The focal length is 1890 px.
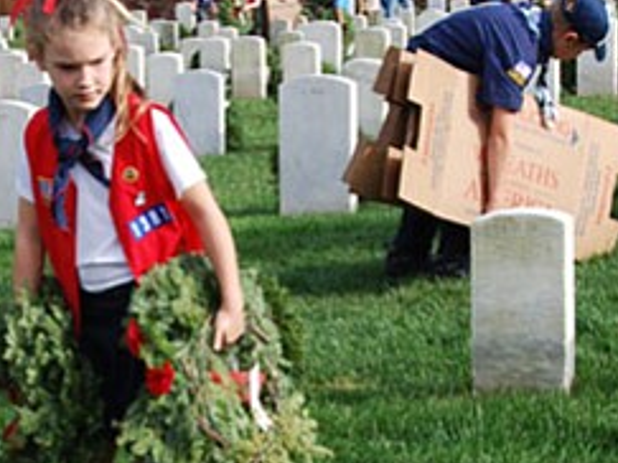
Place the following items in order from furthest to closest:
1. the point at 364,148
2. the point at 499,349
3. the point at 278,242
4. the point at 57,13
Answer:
the point at 278,242 > the point at 364,148 > the point at 499,349 > the point at 57,13

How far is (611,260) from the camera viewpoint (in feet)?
30.4

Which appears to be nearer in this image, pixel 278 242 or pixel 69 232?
pixel 69 232

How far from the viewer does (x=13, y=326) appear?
15.4ft

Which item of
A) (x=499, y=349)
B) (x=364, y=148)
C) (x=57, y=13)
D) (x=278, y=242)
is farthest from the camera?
(x=278, y=242)

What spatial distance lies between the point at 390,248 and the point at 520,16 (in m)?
1.36

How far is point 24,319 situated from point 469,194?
454cm

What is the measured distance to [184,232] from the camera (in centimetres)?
477

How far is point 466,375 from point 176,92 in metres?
8.83

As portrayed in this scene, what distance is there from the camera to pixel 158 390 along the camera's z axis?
4603 millimetres

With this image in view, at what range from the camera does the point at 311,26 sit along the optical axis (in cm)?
2344

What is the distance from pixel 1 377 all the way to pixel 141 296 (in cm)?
51

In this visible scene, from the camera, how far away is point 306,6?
37.8 metres

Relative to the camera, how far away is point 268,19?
3068 centimetres

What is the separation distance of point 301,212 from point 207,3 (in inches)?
905

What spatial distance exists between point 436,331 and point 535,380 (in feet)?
3.65

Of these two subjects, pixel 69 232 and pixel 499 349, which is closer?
pixel 69 232

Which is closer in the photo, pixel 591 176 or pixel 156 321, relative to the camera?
pixel 156 321

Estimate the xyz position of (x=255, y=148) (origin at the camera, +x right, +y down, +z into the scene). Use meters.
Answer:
(-0.45, -0.70, 16.06)

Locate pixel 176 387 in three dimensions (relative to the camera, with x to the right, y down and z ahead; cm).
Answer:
(-32, 38, 454)

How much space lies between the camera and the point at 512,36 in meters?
8.96

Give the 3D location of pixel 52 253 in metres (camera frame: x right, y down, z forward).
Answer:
(-0.66, 0.05, 4.86)

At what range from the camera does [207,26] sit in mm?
27425
